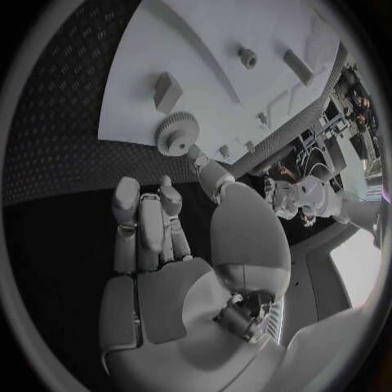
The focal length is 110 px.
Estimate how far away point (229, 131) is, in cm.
19.9
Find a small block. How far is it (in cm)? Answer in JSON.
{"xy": [166, 90], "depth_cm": 6.6}
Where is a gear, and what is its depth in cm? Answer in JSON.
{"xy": [173, 133], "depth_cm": 12.5}
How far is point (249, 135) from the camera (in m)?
0.241
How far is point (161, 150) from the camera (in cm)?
14.4
